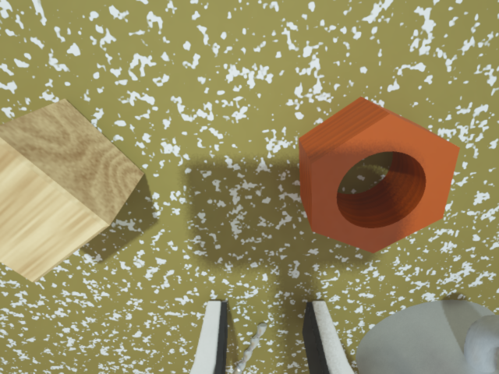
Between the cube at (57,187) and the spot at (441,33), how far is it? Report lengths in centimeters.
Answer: 10.7 centimeters.
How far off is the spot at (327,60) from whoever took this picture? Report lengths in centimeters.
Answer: 8.5 centimeters.
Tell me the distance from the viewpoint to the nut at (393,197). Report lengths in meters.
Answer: 0.095 meters.
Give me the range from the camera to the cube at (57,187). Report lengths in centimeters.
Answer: 6.8 centimeters.
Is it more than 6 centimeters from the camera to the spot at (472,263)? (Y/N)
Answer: Y.
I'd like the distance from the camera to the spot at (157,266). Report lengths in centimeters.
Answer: 12.1 centimeters.
